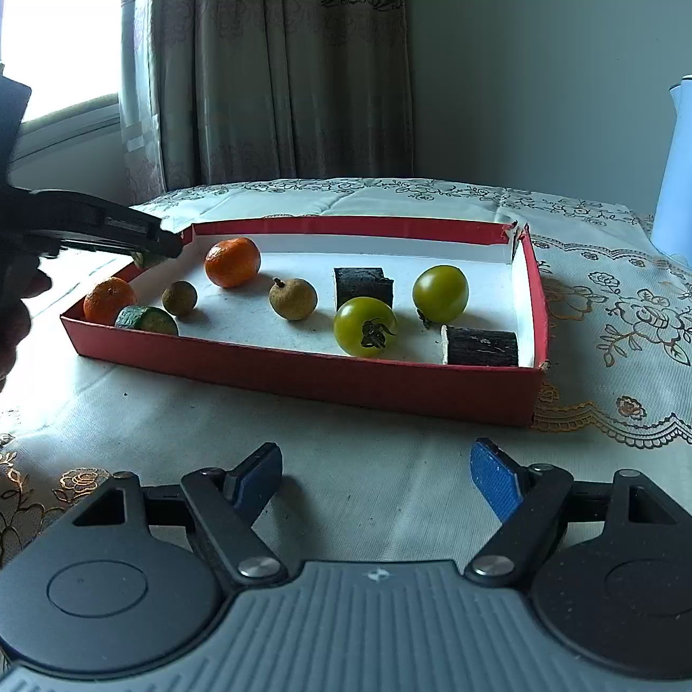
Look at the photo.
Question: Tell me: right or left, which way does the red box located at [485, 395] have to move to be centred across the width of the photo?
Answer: Left.

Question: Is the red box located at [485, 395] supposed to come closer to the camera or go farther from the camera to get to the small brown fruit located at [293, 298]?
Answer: Farther.

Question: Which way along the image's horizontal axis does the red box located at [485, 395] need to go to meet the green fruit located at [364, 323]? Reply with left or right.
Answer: Left.

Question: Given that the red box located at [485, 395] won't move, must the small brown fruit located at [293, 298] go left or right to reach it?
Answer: Right.

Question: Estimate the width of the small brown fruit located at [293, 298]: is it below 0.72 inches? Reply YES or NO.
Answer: NO.

